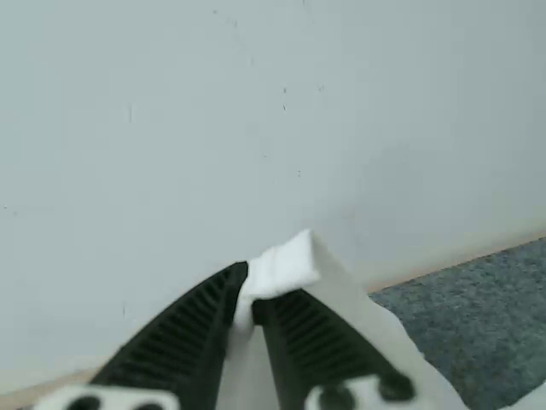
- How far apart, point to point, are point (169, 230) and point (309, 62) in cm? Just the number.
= 16.6
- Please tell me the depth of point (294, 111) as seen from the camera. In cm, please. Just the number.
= 28.0
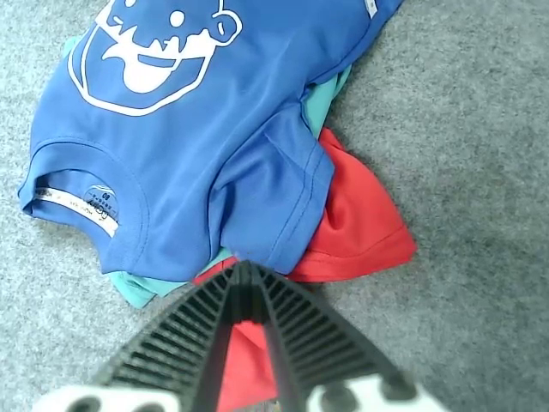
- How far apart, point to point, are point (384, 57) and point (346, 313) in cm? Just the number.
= 19.2
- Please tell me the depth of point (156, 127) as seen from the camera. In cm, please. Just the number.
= 26.6
